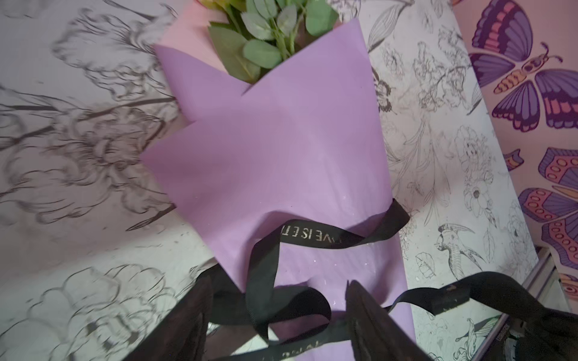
From the lens, the bouquet near (274, 174) is about 202 millimeters away.
